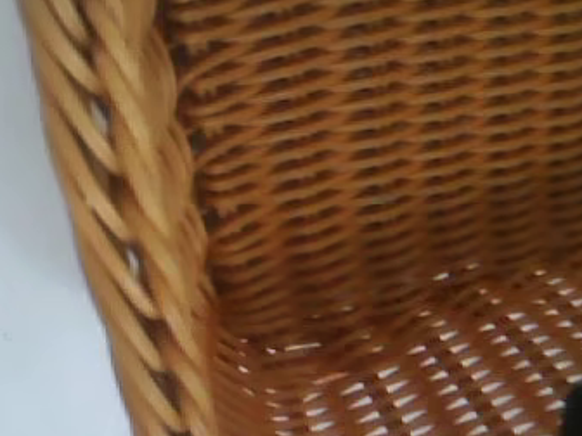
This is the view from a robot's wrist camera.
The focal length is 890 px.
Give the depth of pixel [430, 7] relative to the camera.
roughly 23.4 centimetres

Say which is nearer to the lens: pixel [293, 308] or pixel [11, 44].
pixel [11, 44]

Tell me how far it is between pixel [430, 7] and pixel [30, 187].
roughly 11.2 centimetres

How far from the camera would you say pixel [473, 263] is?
roughly 27.0 centimetres

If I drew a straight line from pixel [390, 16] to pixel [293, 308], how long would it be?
roughly 8.2 centimetres

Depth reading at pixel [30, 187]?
roughly 22.6 centimetres

